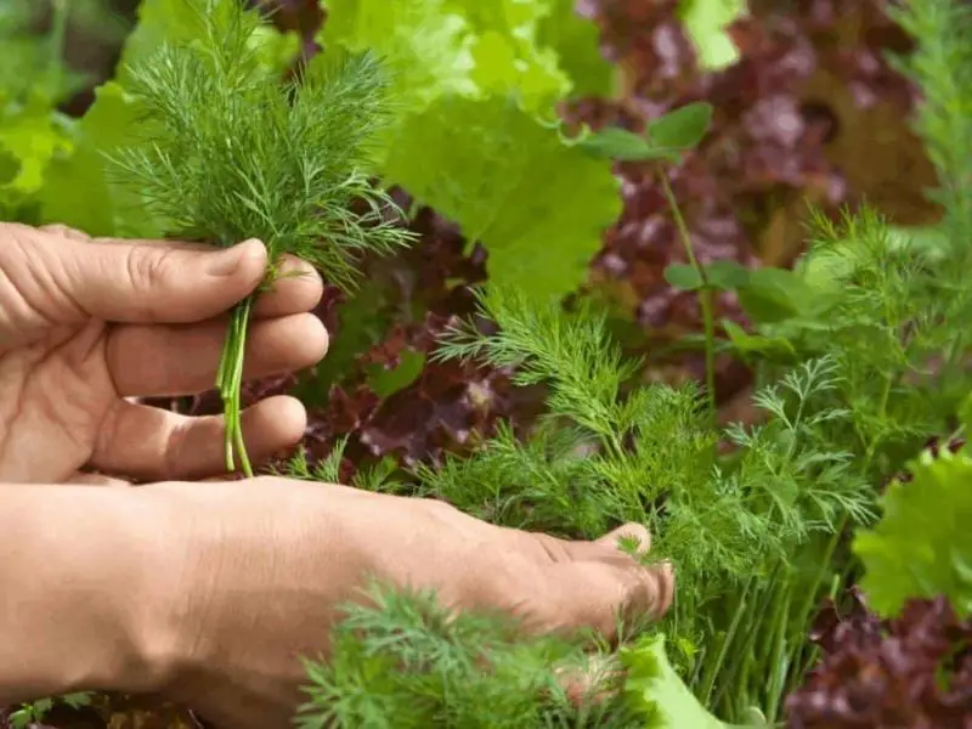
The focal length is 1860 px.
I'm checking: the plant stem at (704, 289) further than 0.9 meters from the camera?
Nope.
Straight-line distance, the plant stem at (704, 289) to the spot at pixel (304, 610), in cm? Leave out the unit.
18.9
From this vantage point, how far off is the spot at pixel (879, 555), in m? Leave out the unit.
0.509
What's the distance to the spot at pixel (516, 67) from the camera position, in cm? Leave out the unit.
67.3
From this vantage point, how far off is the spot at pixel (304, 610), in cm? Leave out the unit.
47.9
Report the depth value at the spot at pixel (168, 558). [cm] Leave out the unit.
46.9
